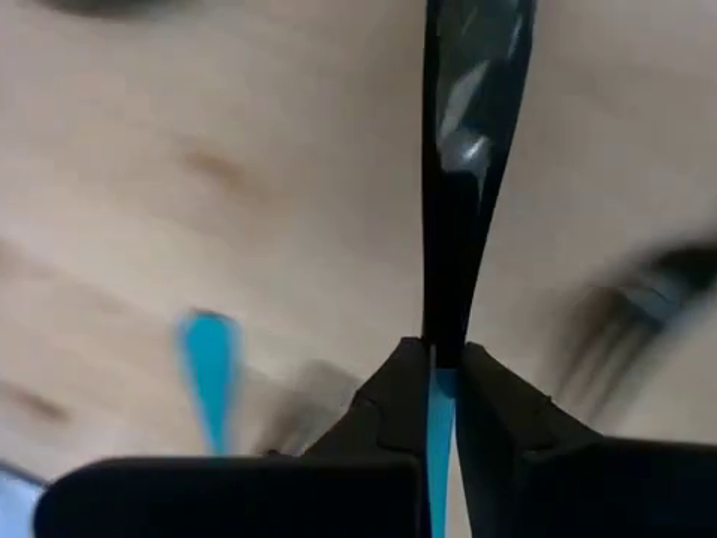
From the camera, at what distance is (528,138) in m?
0.11

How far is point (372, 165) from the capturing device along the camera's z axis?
0.12 meters

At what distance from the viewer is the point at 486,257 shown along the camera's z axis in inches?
5.23

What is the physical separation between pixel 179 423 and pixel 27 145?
12.9 centimetres

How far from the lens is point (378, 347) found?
0.16 metres

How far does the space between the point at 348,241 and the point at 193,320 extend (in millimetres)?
71

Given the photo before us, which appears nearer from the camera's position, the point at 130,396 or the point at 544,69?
the point at 544,69

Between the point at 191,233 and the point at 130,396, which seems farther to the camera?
the point at 130,396

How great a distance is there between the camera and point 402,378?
81 millimetres

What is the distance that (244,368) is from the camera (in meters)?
0.18

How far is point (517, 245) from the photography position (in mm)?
128

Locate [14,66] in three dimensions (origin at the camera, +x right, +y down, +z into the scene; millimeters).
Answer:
(-89, -52, 131)

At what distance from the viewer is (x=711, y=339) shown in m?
0.13

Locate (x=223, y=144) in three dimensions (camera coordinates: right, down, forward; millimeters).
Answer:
(-35, -33, 130)

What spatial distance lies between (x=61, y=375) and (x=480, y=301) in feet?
0.61

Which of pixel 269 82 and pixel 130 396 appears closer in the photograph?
pixel 269 82

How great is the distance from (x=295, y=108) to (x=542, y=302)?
0.09 meters

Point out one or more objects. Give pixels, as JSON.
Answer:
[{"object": "blue-handled utensil", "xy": [466, 135]}]
